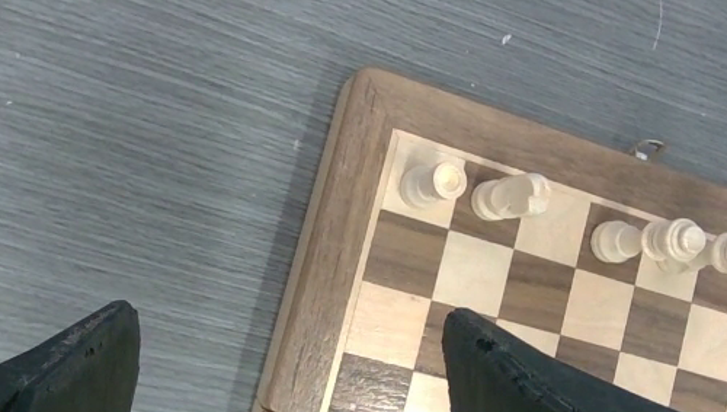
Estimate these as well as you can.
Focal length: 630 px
camera to pixel column 109, row 345 distance pls
Answer: about 120 millimeters
how far is pixel column 224, row 342 from pixel column 593, row 141 in real life
Answer: about 199 millimeters
Distance of pixel column 224, row 342 from the lens?
Answer: about 258 millimeters
Estimate how far from the lens pixel column 137, row 8 is.
Answer: about 258 millimeters
Give me the depth of pixel column 698, row 165.
Answer: about 333 millimeters
How far into the scene is pixel column 518, row 299, counting from the camera?
Answer: about 270 millimeters
Measured from the camera, is pixel column 101, row 239 farther than pixel column 593, row 141? True or false?
Answer: false
